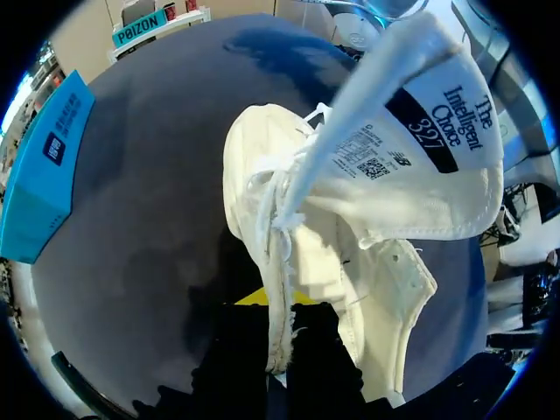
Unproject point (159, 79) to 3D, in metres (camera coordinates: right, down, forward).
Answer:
(-0.239, -0.272, 0.238)

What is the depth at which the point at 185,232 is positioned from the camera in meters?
0.169

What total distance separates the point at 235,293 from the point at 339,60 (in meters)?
0.464

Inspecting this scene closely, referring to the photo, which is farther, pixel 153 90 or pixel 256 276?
pixel 153 90

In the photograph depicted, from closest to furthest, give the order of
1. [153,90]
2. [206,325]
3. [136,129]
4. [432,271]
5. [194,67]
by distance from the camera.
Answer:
[206,325]
[432,271]
[136,129]
[153,90]
[194,67]

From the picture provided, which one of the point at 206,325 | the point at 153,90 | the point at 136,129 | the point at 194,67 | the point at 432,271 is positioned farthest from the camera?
the point at 194,67

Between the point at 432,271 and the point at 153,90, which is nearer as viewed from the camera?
the point at 432,271

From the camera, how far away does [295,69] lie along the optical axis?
0.255 meters

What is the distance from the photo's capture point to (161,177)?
0.598 ft

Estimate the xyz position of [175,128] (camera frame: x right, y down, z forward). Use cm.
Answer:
(-13.9, -11.6, 20.2)

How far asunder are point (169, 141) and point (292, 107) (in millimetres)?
171

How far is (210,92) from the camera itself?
0.225m

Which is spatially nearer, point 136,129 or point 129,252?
point 129,252

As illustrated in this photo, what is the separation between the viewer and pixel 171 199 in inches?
6.95

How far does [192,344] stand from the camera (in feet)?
0.451

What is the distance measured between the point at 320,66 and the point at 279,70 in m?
0.091

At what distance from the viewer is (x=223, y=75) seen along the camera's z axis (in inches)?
9.44

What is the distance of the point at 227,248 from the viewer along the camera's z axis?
16.8 cm

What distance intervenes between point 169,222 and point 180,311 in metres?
0.092

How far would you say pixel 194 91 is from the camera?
0.739ft

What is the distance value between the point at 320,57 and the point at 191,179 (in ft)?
1.197

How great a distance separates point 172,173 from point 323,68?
32.1 centimetres

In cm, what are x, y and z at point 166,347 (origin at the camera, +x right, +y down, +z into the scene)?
(-11.9, 14.2, 13.1)
